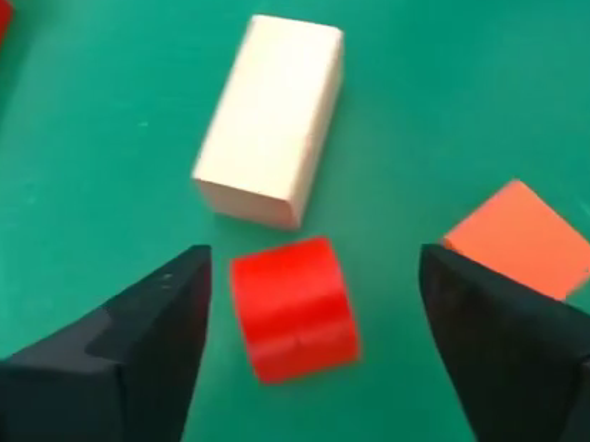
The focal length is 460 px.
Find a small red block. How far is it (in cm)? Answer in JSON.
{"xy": [297, 307], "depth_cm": 12.2}
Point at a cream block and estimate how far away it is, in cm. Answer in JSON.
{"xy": [270, 119], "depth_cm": 13.6}
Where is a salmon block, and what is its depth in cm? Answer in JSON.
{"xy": [525, 235], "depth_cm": 13.2}
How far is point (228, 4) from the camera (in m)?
0.197
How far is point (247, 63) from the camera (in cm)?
14.4
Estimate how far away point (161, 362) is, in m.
0.073
